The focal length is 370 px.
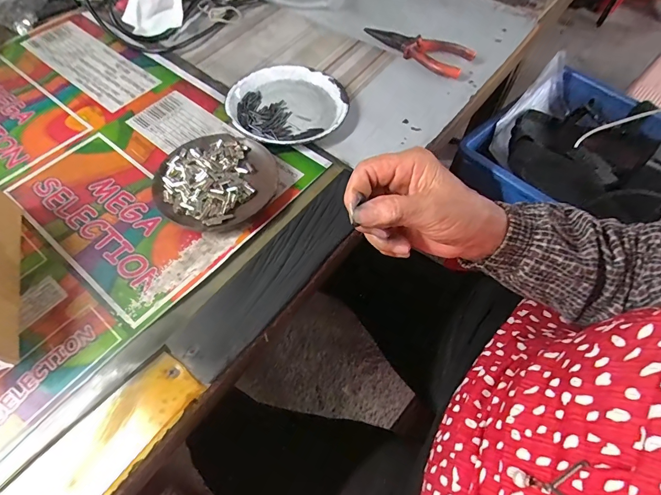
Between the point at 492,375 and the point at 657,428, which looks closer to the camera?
the point at 657,428

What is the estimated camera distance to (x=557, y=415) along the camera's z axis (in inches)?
10.00

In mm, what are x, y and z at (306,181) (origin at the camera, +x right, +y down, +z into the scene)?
(-24, -67, 375)

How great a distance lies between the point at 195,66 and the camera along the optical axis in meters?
0.475

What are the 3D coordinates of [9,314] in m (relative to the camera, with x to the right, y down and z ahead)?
(-0.250, 0.052, 0.289)

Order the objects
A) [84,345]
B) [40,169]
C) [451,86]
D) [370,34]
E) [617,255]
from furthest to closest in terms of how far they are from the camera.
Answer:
[370,34] → [451,86] → [40,169] → [617,255] → [84,345]

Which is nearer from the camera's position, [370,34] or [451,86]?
[451,86]

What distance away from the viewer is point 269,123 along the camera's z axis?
411 millimetres

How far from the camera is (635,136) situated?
57.3 centimetres

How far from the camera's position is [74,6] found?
1.728 ft

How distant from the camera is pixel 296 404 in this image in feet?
2.872

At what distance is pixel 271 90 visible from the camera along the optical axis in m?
0.448

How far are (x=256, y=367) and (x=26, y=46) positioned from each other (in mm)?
735

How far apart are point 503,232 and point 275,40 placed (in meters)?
0.409

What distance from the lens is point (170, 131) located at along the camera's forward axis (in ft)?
1.347

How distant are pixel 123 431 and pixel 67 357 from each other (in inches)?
2.91

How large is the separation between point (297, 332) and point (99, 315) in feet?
2.346

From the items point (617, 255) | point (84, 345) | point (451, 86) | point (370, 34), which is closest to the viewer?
point (84, 345)

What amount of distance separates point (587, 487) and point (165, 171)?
1.294 ft

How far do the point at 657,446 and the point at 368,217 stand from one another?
0.199 m

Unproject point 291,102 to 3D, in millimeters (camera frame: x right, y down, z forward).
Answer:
(-46, -169, 433)

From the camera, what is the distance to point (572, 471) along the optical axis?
0.223m

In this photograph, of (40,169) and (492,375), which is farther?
(40,169)
